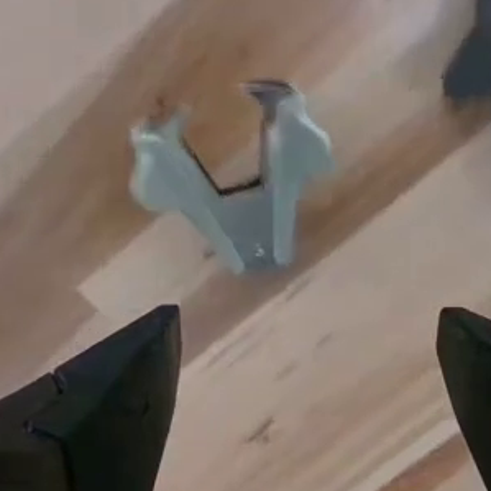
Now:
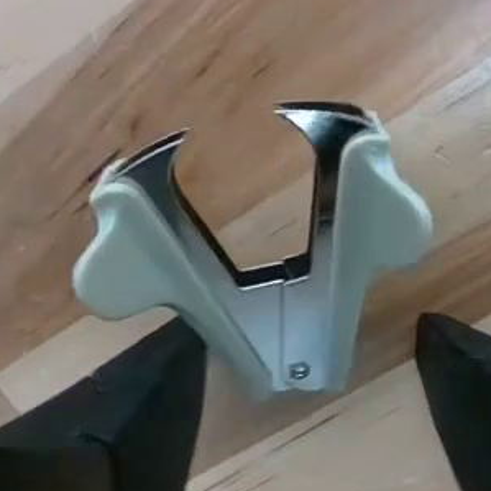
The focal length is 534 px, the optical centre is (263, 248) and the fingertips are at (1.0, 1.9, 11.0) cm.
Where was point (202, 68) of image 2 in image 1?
[200, 58]
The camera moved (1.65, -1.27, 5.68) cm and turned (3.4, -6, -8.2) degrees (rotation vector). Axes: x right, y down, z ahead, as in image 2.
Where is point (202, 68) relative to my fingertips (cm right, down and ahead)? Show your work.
In image 1: (200, 58)
Lens distortion: small
Without the rotation = (200, 58) rotated by (-3.4, 6, 8.2) degrees = (282, 91)
Disparity in x = 282 - 202 = 80 px
Pixels from centre = 282 - 263 = 19 px
Depth = (focal length · move right - pixels from centre · move ahead) / disparity = (534 · 1.65 - 19 · 5.68) / 80 = (881.1 - 107.92) / 80 = 773.18 / 80 = 9.7 cm
Right of the camera = (x - centre x) · depth / focal length = (202 - 263) · 9.7 / 534 = -1.1 cm
Down from the camera = (y - centre y) · depth / focal length = (68 - 248) · 9.7 / 534 = -3.3 cm
Offset = (right, down, depth) - fingertips = (-1.1, -3.3, 9.7) - (1.0, 1.9, 11.0) = (-2.1, -5.2, -1.3) cm
If I closed now, would that point be between the fingertips? no
